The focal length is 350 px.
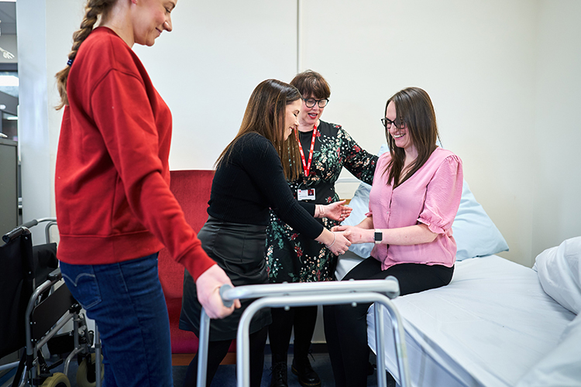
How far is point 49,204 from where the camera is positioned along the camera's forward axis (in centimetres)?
213

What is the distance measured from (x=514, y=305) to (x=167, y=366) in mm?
1134

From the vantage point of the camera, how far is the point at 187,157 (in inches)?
87.4

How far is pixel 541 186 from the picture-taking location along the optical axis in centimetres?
229

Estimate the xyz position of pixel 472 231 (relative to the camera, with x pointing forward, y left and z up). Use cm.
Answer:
(190, -98, -21)

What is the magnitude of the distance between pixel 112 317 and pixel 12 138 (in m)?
3.53

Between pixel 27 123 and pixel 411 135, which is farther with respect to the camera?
pixel 27 123

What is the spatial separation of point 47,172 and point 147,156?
1896mm

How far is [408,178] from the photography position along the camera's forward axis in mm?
1496

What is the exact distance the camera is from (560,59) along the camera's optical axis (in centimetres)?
211

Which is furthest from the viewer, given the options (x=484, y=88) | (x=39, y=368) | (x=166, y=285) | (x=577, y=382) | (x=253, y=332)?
(x=484, y=88)

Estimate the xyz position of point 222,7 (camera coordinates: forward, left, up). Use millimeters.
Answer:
(2158, 413, 1135)

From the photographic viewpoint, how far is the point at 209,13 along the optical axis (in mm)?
2158

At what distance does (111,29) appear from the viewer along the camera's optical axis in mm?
724

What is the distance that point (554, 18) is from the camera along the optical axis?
216cm

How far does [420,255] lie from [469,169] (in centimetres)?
121

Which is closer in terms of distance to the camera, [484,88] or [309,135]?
[309,135]

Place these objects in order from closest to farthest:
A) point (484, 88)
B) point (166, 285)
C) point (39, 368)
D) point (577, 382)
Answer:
point (577, 382) < point (39, 368) < point (166, 285) < point (484, 88)

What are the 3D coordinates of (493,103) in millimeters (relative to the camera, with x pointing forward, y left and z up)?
(2330, -1333, 594)

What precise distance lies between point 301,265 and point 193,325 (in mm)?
660

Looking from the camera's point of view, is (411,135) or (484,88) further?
(484,88)

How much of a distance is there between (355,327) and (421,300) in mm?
253

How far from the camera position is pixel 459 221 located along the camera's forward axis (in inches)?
76.6
